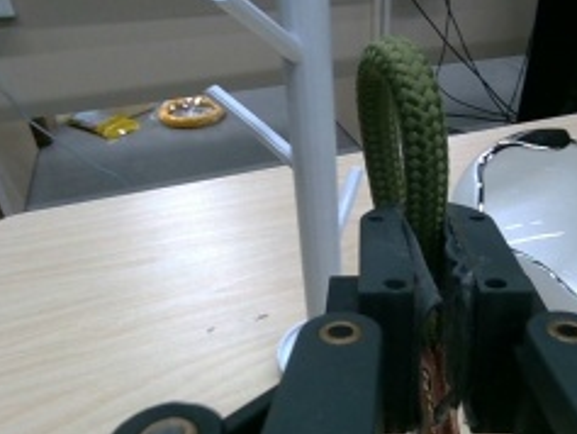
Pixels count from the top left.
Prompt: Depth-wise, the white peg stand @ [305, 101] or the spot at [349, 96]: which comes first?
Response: The white peg stand @ [305, 101] is closer to the camera.

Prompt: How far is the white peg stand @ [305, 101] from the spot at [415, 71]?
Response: 0.13 meters or so.

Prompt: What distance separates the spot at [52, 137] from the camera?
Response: I'd estimate 2.06 meters.

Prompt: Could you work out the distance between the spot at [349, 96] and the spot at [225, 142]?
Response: Best guess: 0.52 meters.

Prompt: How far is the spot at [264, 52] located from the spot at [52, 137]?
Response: Looks like 0.90 meters.

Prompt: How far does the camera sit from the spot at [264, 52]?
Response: Around 1.63 meters.

